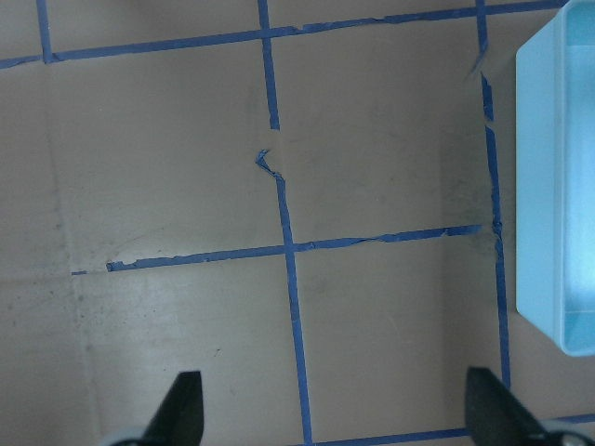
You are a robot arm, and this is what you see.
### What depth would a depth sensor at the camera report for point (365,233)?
49.1 centimeters.

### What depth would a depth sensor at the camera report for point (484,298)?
49.8 centimeters.

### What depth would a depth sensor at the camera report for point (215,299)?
49.8 centimeters.

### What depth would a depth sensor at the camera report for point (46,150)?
48.4 centimeters.

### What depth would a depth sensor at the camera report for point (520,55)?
46.4 centimeters.

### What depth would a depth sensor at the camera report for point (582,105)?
47.5 centimeters.

